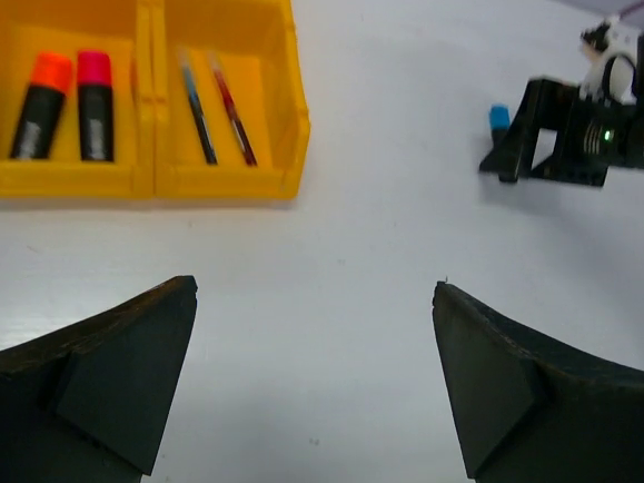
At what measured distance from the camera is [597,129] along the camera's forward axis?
0.403 meters

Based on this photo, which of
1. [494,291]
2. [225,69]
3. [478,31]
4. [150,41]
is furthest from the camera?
[478,31]

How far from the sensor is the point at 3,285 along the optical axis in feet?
1.036

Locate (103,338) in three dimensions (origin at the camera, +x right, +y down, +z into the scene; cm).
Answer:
(-4.6, 2.1, 9.2)

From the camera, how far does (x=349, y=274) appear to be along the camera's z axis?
1.382 feet

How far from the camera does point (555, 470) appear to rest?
0.069 metres

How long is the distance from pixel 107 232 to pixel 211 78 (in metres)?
0.180

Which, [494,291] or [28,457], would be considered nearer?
[28,457]

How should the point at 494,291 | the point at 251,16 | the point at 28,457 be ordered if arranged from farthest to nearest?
the point at 494,291
the point at 251,16
the point at 28,457

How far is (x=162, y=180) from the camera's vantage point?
1.130 ft

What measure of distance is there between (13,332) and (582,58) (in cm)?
82.2

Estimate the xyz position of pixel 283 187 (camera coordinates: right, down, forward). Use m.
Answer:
(-0.034, -0.047, 0.385)

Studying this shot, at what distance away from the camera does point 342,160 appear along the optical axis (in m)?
0.456

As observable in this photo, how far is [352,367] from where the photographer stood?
0.395 metres

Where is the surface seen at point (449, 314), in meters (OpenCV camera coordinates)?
(0.037, 0.021, 0.125)

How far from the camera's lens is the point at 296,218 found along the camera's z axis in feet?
1.369

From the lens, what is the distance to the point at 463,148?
1.731ft

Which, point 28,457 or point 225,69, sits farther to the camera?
point 225,69

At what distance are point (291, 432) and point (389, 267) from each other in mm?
180

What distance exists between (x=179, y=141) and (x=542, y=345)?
1.208 ft

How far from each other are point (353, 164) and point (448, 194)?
122mm

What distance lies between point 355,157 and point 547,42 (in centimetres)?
43.1

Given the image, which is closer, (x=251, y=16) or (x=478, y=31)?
(x=251, y=16)
